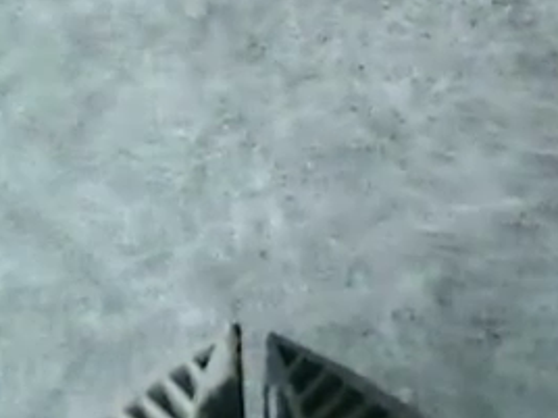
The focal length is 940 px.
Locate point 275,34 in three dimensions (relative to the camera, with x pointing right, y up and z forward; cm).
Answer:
(-0.1, 3.8, 20.4)

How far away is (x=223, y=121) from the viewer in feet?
0.642

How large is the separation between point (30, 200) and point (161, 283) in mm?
34

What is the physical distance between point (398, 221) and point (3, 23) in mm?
101

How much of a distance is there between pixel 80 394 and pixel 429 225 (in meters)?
0.073

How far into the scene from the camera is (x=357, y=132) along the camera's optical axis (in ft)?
0.624

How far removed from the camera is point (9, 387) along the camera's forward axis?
0.595ft

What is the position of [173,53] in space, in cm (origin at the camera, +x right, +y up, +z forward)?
(-2.3, 3.4, 20.5)

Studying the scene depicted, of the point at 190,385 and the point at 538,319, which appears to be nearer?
the point at 190,385

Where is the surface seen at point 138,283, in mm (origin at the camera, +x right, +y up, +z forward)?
(-27, -14, 183)

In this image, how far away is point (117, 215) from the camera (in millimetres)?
190

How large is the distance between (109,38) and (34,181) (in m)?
0.037

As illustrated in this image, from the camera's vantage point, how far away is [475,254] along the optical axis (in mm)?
179

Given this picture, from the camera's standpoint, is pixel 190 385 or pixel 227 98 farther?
pixel 227 98

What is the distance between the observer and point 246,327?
6.98 inches

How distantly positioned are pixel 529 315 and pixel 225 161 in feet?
0.222

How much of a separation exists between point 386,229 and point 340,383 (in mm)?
70

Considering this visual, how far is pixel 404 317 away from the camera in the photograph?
175 mm

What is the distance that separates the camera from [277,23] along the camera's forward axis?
20.5 cm

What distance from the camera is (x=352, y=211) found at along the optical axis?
18.4 centimetres
